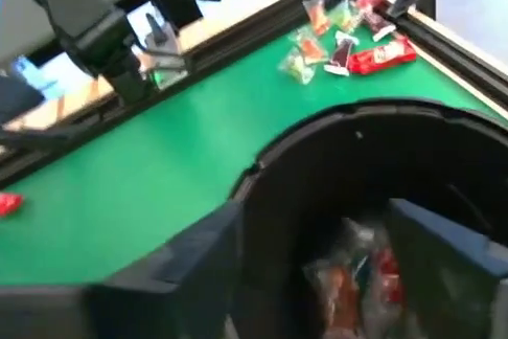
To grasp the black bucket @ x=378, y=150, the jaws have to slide right.
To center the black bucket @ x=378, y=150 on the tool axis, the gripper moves 53 mm right and 24 mm down.
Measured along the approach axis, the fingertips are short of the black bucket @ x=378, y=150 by 129 mm.
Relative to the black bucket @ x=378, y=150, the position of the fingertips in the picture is lower.
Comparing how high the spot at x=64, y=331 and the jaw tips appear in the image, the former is lower.
